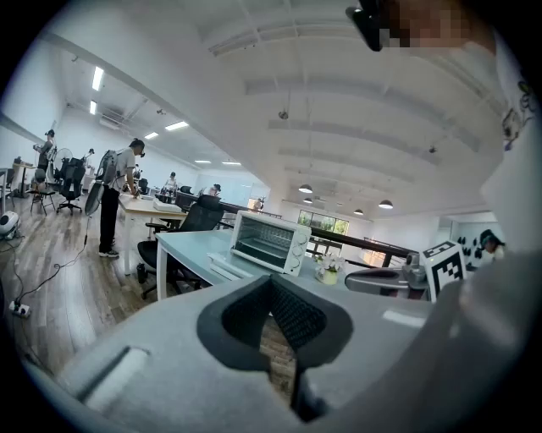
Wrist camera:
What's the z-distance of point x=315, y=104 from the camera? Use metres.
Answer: 2.298 metres
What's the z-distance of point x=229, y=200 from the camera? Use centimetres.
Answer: 578.8 centimetres
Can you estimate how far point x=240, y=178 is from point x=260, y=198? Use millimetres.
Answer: 1345 millimetres
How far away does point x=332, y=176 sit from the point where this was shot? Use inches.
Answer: 202.8 inches
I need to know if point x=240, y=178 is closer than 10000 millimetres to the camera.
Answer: Yes
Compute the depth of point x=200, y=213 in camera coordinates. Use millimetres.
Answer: 1420 millimetres
